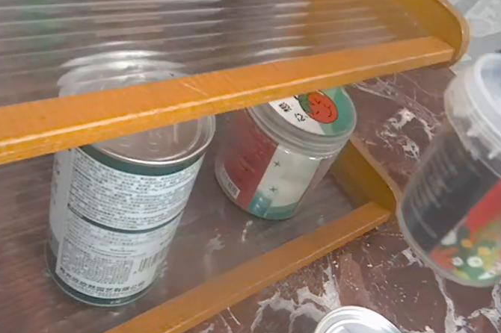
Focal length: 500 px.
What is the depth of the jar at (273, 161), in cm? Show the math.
Real span ≈ 10.5 cm
Endpoints: (216, 177), (348, 141)
Span in the image = √((348 - 216)² + (177 - 141)²) = 137 px
Distance from the camera = focal length · real span / span in the image = 500 · 10.5 / 137 = 38.3 cm
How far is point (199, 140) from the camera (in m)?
0.244
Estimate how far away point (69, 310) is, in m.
0.309
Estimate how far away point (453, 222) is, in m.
0.189
